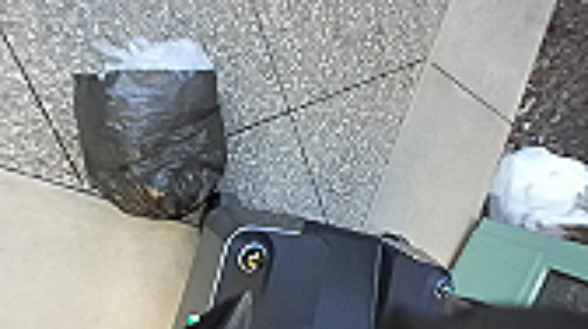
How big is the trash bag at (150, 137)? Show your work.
True span ~ 28.7 cm
Opposite edges: (150, 71), (150, 215)
Span in pixels = 215 - 71 = 144 px
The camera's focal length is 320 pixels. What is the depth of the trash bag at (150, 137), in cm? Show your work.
Distance from the camera = focal length * true span / span in pixels = 320 * 28.7 / 144 = 63.8 cm
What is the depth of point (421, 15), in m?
1.071
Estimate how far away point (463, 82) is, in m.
1.188
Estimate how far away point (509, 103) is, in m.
1.330
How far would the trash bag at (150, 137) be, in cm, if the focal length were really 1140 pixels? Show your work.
Distance from the camera = focal length * true span / span in pixels = 1140 * 28.7 / 144 = 227.2 cm
